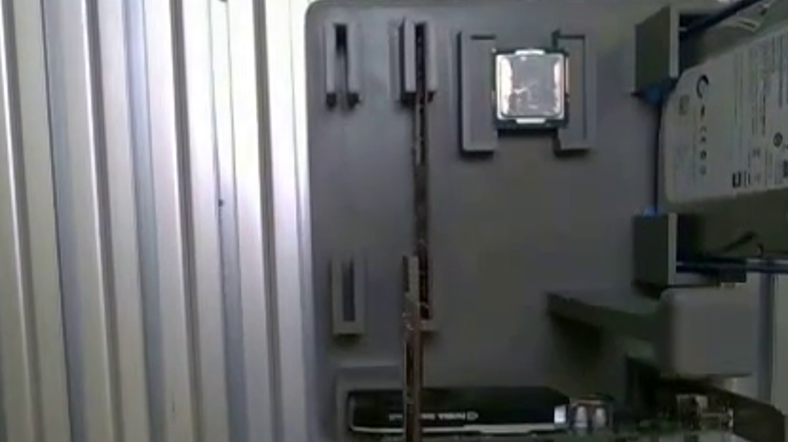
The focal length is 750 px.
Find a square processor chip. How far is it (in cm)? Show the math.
Position in the image: (532, 88)
Edges: (530, 50), (530, 126)
Span in pixels = 126 − 50 = 76 px
True span ≈ 3.5 cm
Depth = focal length × true span / span in pixels = 750 × 3.5 / 76 = 34.5 cm
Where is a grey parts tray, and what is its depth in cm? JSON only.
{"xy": [507, 277], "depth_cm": 37.1}
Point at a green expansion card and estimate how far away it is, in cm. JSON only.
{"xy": [678, 414], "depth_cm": 31.8}
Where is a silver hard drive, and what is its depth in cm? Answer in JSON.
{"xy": [775, 122], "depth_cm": 27.6}
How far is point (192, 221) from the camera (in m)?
0.368
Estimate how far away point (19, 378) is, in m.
0.371
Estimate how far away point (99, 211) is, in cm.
36.6
